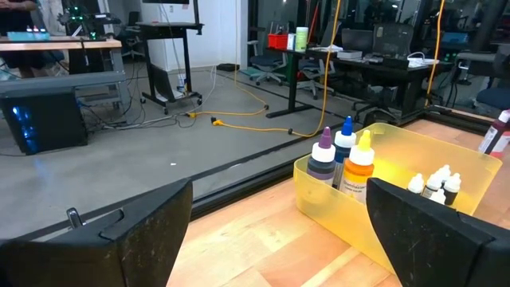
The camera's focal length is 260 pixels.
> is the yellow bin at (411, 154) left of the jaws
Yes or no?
no
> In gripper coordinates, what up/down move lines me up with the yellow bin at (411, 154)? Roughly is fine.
down: 0.11 m
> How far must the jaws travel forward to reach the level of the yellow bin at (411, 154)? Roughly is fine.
roughly 0.33 m
